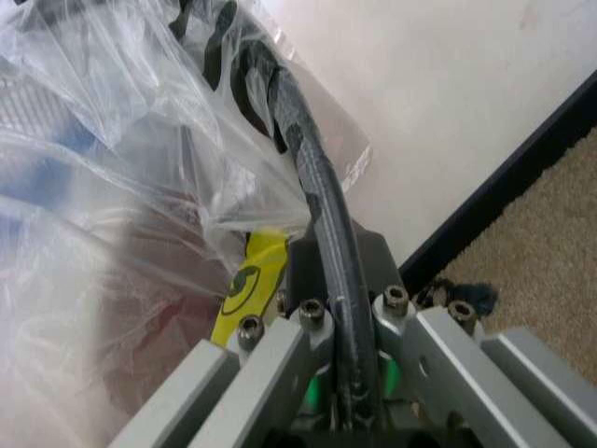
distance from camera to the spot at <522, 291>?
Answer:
14.6 inches
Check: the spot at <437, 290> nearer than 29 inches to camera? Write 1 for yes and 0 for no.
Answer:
1
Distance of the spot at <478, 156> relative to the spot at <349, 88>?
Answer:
7.6 inches
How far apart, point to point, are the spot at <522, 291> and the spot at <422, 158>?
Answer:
6.9 inches
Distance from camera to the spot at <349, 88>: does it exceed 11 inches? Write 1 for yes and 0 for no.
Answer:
1
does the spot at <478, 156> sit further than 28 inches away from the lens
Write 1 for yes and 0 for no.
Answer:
0
